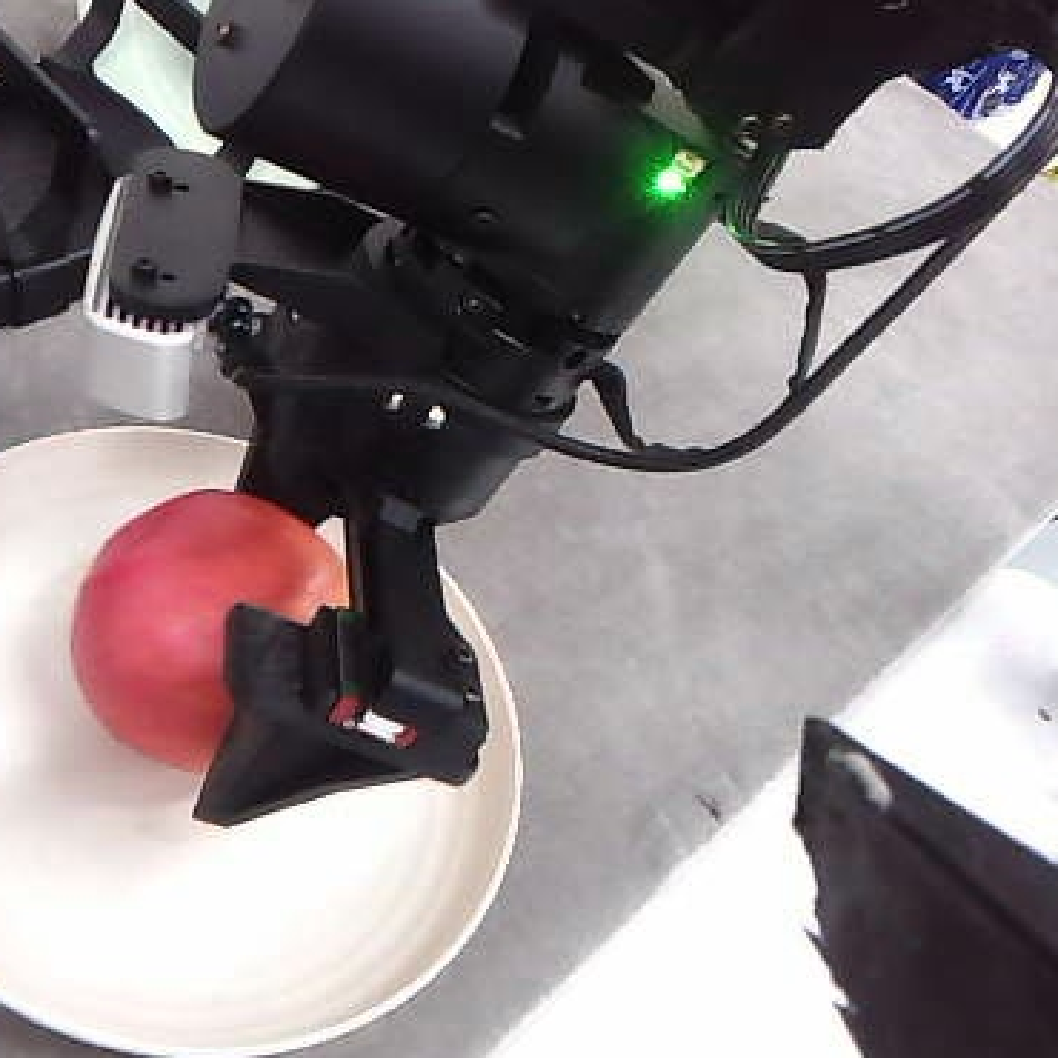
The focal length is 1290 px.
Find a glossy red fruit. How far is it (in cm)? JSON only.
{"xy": [215, 550], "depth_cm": 33.4}
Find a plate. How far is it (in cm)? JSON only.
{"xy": [144, 930], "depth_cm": 34.8}
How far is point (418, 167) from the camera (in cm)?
25.2
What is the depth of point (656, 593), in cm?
50.4
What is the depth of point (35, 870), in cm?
34.7
